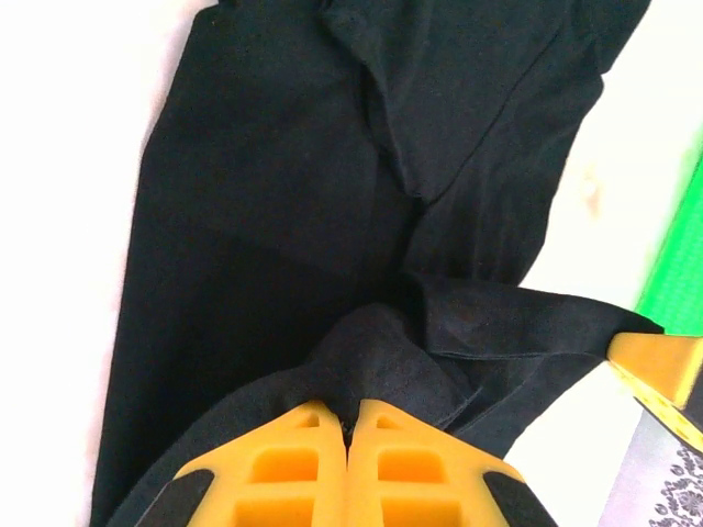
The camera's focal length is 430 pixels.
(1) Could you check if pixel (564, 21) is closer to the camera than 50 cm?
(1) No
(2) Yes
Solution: (2)
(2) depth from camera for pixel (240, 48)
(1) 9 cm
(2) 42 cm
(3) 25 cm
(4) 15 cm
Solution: (4)
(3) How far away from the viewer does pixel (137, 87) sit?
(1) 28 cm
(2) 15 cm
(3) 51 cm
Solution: (2)
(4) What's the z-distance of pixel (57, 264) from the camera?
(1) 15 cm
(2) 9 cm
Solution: (1)
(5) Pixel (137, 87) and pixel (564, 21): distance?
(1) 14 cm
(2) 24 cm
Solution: (2)
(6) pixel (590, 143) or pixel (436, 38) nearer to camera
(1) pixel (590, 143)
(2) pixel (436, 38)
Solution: (2)
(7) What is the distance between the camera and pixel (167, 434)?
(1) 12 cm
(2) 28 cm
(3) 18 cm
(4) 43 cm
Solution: (3)
